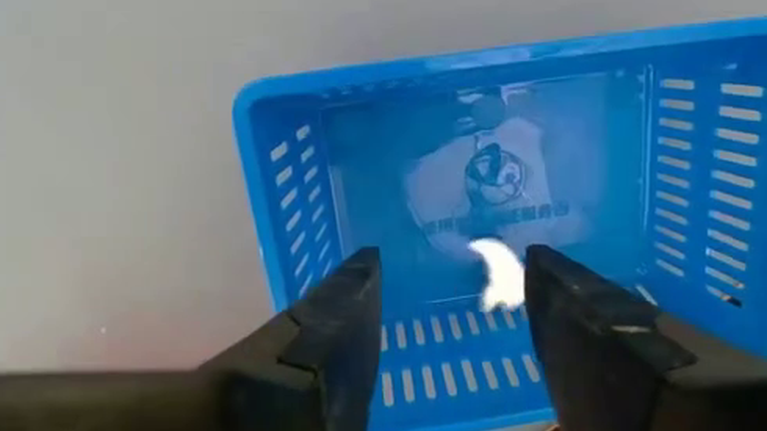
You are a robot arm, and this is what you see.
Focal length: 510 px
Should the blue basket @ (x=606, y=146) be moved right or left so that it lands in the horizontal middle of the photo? left
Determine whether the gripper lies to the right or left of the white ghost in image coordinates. left
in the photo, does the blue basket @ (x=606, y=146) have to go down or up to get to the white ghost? down
